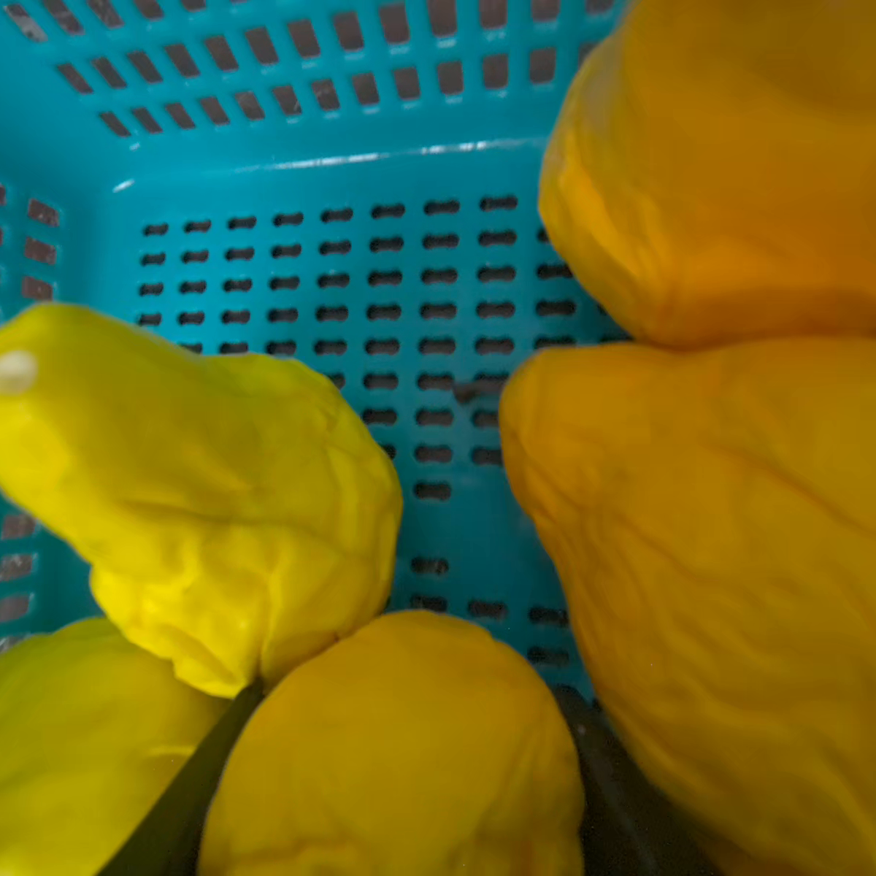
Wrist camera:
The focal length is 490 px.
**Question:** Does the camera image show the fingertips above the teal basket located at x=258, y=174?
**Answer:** no

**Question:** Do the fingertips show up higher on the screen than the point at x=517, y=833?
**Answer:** yes

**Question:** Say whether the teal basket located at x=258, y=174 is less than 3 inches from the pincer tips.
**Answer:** no

